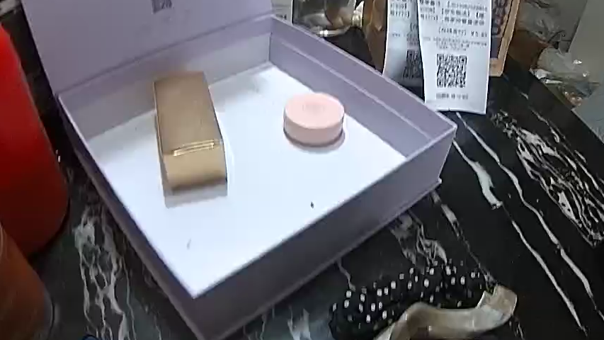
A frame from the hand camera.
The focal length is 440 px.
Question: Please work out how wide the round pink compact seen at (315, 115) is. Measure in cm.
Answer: 4.8 centimetres

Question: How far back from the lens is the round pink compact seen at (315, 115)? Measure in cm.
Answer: 34.5 centimetres

